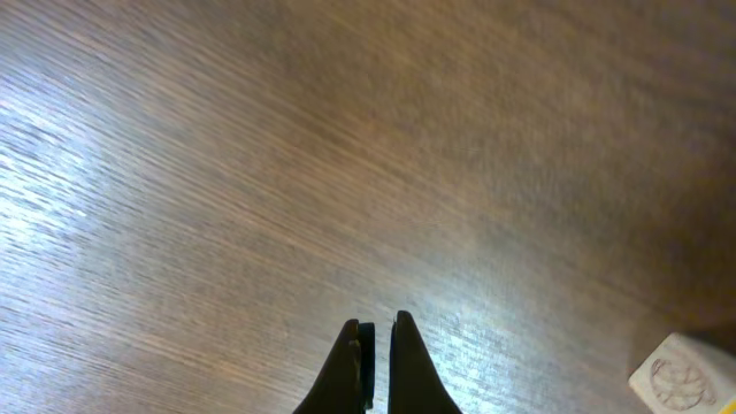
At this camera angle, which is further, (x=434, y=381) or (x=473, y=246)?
(x=473, y=246)

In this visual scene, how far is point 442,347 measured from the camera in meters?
0.152

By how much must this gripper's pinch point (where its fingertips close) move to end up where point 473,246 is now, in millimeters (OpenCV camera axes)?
(39, -19, 42)

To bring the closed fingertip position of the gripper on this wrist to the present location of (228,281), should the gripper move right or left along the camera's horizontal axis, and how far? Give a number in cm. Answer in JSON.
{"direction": "left", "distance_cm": 5.2}

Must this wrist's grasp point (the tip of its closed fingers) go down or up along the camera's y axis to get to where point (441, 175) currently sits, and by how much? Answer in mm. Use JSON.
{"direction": "up", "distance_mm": 45}

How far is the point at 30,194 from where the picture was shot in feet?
0.416

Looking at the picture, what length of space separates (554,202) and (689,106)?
0.052m

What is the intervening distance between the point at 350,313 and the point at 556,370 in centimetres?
9.2

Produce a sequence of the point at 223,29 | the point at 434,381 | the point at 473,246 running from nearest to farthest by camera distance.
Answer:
the point at 434,381, the point at 223,29, the point at 473,246

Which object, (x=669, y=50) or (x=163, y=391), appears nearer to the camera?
(x=669, y=50)

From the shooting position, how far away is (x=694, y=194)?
13.2 centimetres

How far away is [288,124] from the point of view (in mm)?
121

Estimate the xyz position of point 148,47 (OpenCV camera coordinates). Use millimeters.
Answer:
(-67, -49, 113)

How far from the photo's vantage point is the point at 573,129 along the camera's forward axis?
0.124 meters

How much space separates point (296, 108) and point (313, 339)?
0.295 ft

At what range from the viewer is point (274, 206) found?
5.13 inches

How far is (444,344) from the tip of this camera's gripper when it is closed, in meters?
0.068

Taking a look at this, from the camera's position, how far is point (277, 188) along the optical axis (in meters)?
0.128

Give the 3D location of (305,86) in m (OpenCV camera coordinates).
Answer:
(-0.020, -0.038, 0.118)

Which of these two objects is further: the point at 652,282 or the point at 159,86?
the point at 652,282

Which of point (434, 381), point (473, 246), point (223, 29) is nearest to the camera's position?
point (434, 381)

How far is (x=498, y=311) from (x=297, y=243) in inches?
3.24

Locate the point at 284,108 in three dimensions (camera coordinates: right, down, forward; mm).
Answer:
(-27, -32, 120)

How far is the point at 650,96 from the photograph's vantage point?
12.1 centimetres

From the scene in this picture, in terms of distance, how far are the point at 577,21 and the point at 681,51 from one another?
0.118ft

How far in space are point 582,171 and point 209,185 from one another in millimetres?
128

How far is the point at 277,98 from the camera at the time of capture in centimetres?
11.9
